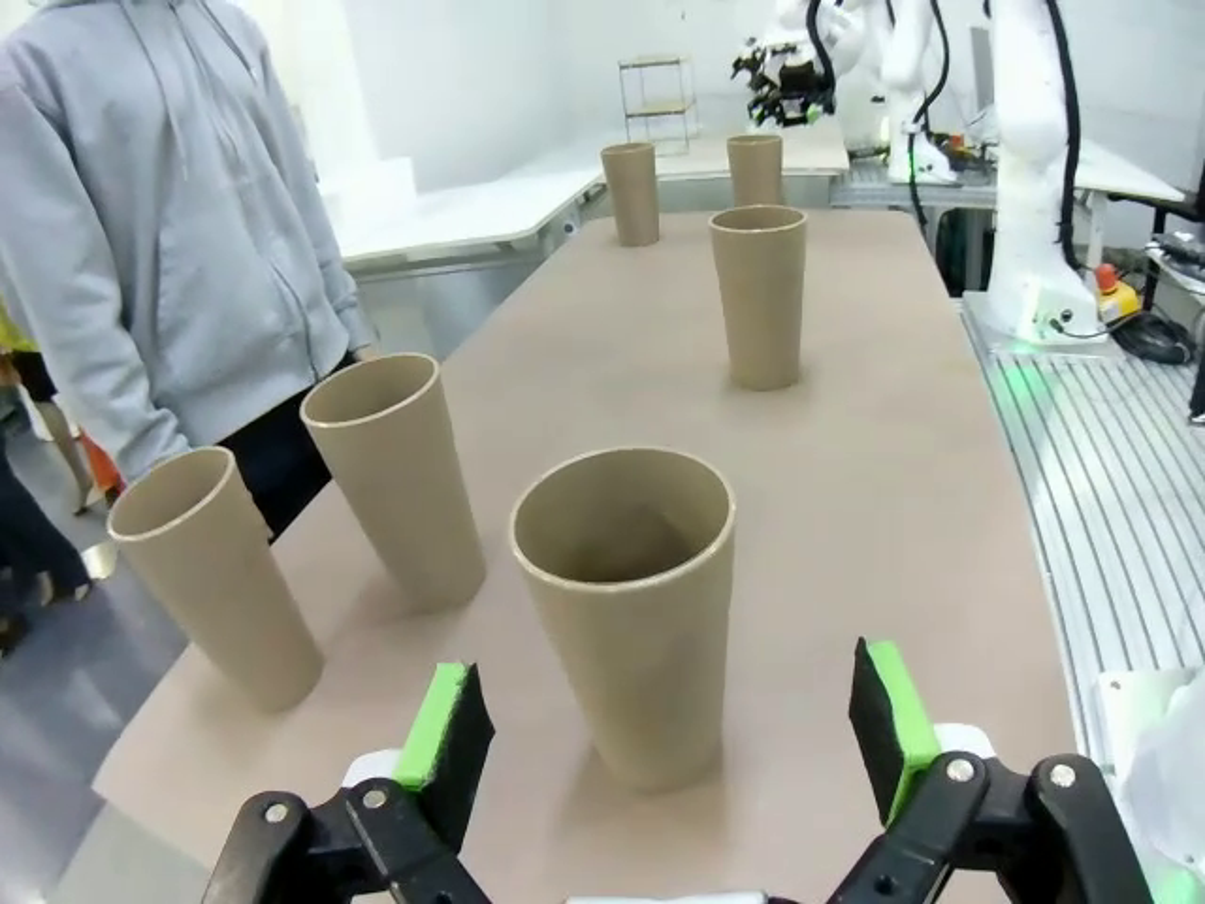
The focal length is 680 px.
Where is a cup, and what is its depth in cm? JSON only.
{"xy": [627, 603], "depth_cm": 22.9}
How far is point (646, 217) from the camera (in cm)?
104.5
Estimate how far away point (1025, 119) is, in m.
0.72
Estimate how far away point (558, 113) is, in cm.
322.3
